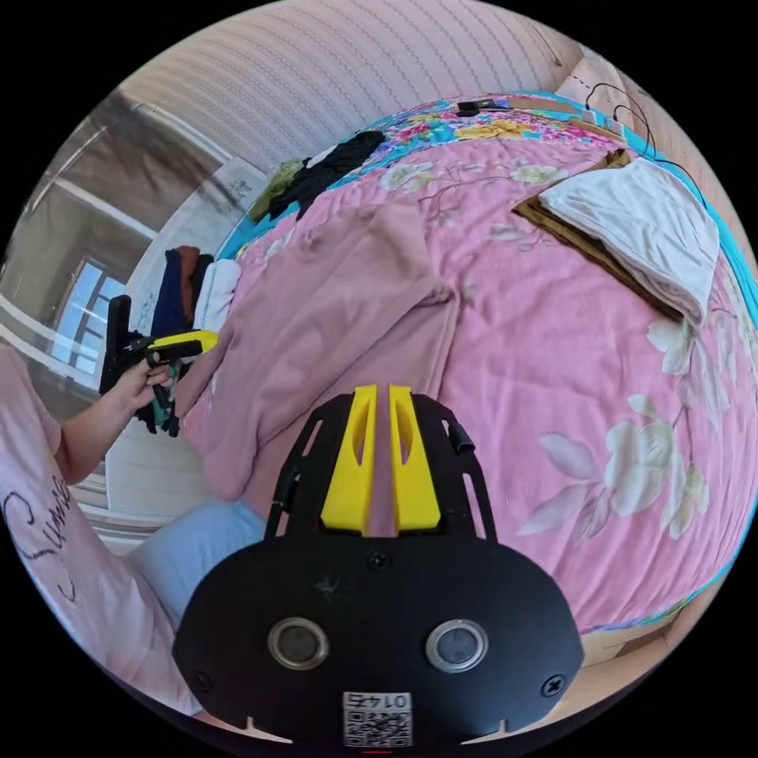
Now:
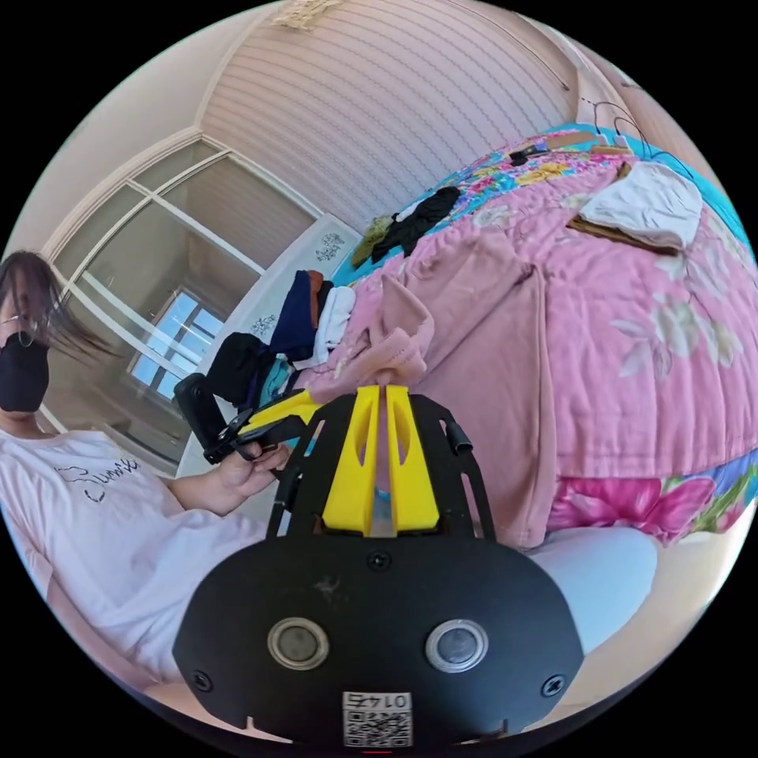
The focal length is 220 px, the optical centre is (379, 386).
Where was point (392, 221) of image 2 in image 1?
[301, 167]
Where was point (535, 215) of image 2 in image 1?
[468, 184]
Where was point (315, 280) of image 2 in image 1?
[188, 260]
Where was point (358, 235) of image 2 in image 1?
[266, 181]
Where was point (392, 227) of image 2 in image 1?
[299, 176]
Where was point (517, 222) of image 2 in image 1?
[439, 189]
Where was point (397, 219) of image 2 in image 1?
[307, 166]
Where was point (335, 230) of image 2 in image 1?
[242, 176]
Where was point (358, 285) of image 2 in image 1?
[248, 251]
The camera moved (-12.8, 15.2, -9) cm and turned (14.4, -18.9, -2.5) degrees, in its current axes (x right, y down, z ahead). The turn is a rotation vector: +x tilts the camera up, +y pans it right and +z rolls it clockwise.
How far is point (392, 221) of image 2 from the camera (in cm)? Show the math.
Same point in image 1: (301, 167)
Lens distortion: too large to triangulate
Depth: about 122.4 cm
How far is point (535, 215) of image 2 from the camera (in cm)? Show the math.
Same point in image 1: (468, 184)
Lens distortion: too large to triangulate
Depth: about 34.6 cm
